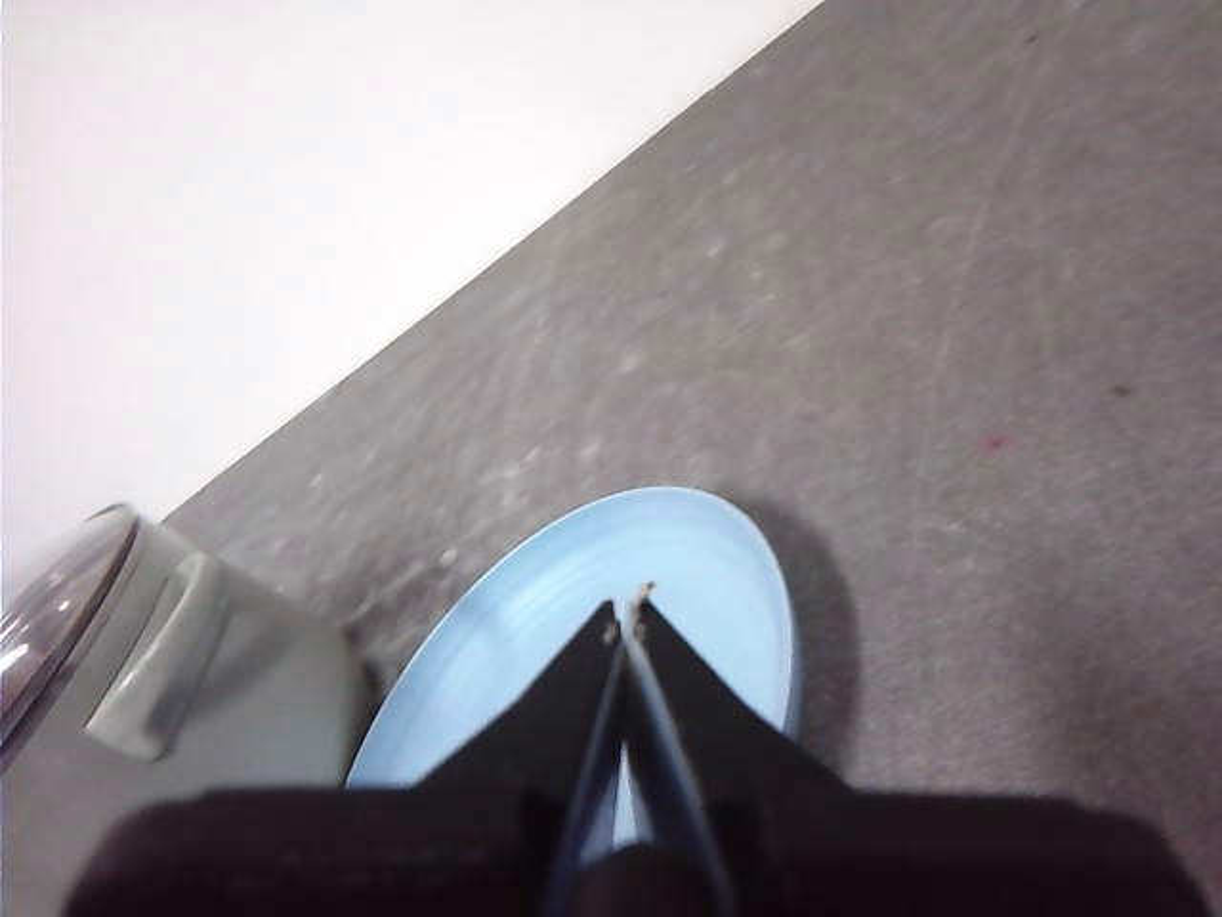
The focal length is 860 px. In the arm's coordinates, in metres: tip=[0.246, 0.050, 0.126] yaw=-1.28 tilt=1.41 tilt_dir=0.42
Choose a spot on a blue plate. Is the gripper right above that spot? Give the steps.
Blue plate: pixel (684, 539)
Going straight down, the gripper lands: below the picture
Offset right in the picture ≈ -0.047 m
Offset up in the picture ≈ 0.155 m
Picture right, in the arm's axes = (cos(yaw), sin(yaw)) = (cos(-1.28), sin(-1.28)) = (0.287, -0.958)
Picture up, in the arm's axes = (-sin(yaw), cos(yaw)) = (0.958, 0.287)
Move = offset right × picture right + offset up × picture up = -0.047 × (0.287, -0.958) + 0.155 × (0.958, 0.287) = (0.135, 0.090) m
Target = tip + move = (0.246, 0.050) + (0.135, 0.090) = (0.381, 0.140) m
Distance to move = √(0.135² + 0.090²) = 0.162 m
Lined up (within 0.02 m)? 0.162 ≥ 0.02, so no
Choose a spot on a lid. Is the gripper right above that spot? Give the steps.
Lid: pixel (62, 587)
Going straight down, the gripper lands: below the picture
Offset right in the picture ≈ -0.328 m
Offset up in the picture ≈ 0.214 m
Picture right, in the arm's axes = (cos(yaw), sin(yaw)) = (cos(-1.28), sin(-1.28)) = (0.287, -0.958)
Picture up, in the arm's axes = (-sin(yaw), cos(yaw)) = (0.958, 0.287)
Move = offset right × picture right + offset up × picture up = -0.328 × (0.287, -0.958) + 0.214 × (0.958, 0.287) = (0.111, 0.376) m
Target = tip + move = (0.246, 0.050) + (0.111, 0.376) = (0.357, 0.426) m
Distance to move = √(0.111² + 0.376²) = 0.392 m
Lined up (within 0.02 m)? 0.392 ≥ 0.02, so no
